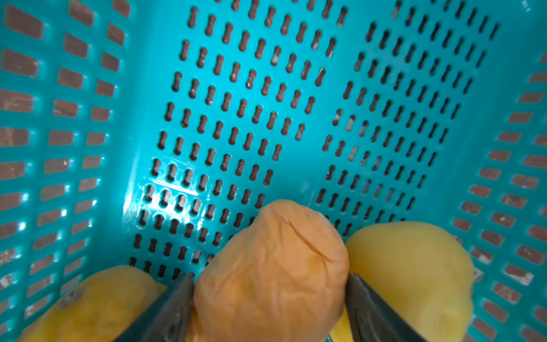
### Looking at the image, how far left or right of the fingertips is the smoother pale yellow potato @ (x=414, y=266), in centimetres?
6.7 centimetres to the right.

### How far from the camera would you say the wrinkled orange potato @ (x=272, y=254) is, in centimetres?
Depth: 7.8 centimetres.

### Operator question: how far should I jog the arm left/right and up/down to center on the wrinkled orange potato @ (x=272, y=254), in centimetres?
Shift it 0.2 centimetres to the right and 2.5 centimetres up.

